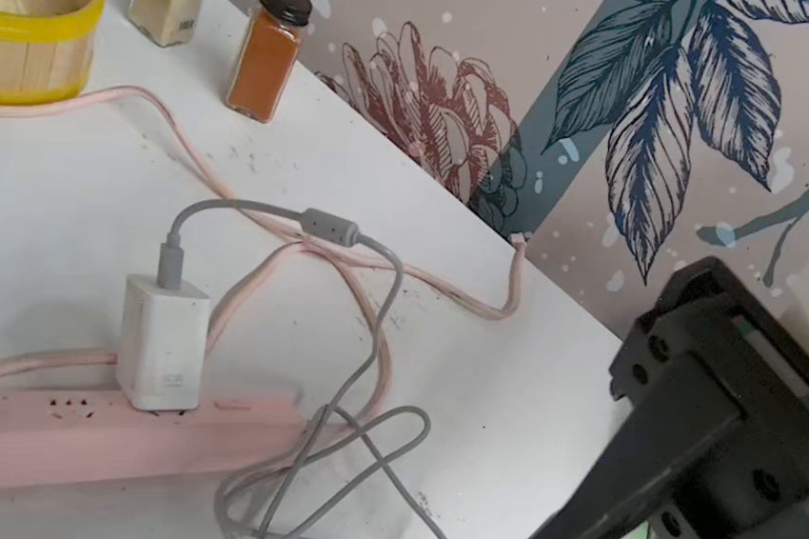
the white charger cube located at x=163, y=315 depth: 31 centimeters
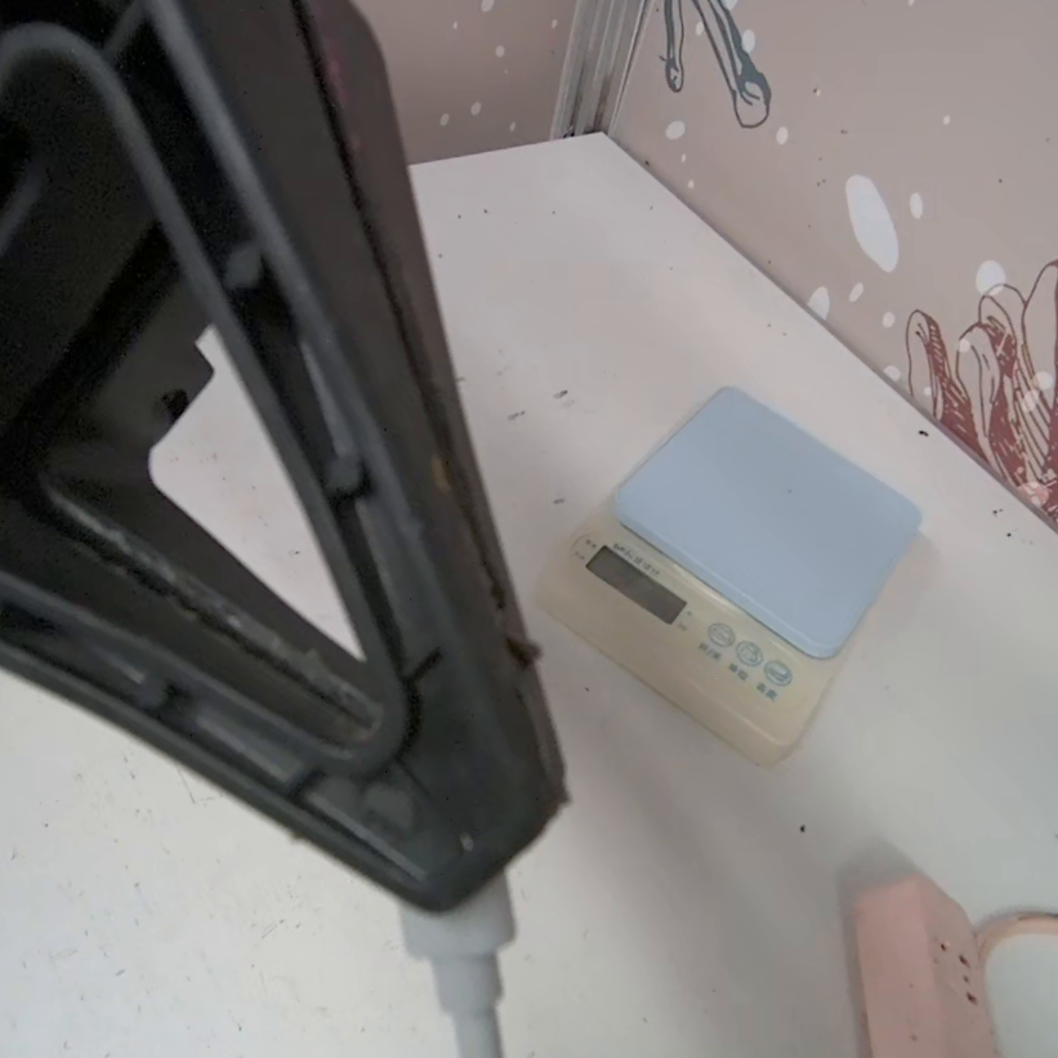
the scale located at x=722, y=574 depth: 40 centimeters
